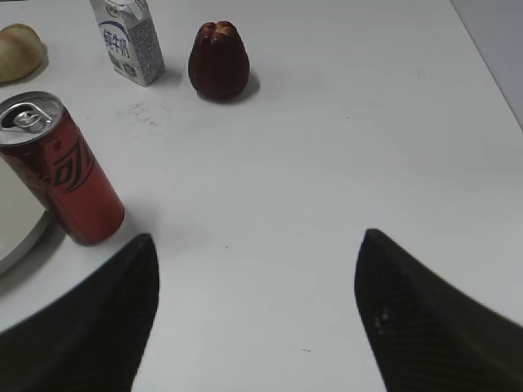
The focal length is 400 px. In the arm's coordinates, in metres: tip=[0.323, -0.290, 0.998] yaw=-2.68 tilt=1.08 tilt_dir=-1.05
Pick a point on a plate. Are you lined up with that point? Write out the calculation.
Plate: at (24, 220)
Spot straight below the gripper: below the image
Gap right in the image ≈ -0.237 m
Gap up in the image ≈ 0.154 m
Image right, in the arm's axes = (cos(yaw), sin(yaw)) = (cos(-2.68), sin(-2.68)) = (-0.895, -0.445)
Image up, in the arm's axes = (-sin(yaw), cos(yaw)) = (0.445, -0.895)
Move = gap right × image right + gap up × image up = -0.237 × (-0.895, -0.445) + 0.154 × (0.445, -0.895) = (0.281, -0.032) m
Goal = tip + move = (0.323, -0.290) + (0.281, -0.032) = (0.604, -0.322) m
Length of the move = √(0.281² + (-0.032)²) = 0.283 m
Lined up (within 0.02 m)? 0.283 ≥ 0.02, so no
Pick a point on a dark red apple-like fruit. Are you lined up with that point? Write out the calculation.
Dark red apple-like fruit: at (218, 60)
Spot straight below the gripper: below the image
Gap right in the image ≈ -0.053 m
Gap up in the image ≈ 0.319 m
Image right, in the arm's axes = (cos(yaw), sin(yaw)) = (cos(-2.68), sin(-2.68)) = (-0.895, -0.445)
Image up, in the arm's axes = (-sin(yaw), cos(yaw)) = (0.445, -0.895)
Move = gap right × image right + gap up × image up = -0.053 × (-0.895, -0.445) + 0.319 × (0.445, -0.895) = (0.189, -0.262) m
Goal = tip + move = (0.323, -0.290) + (0.189, -0.262) = (0.512, -0.552) m
Length of the move = √(0.189² + (-0.262)²) = 0.323 m
Lined up (within 0.02 m)? 0.323 ≥ 0.02, so no
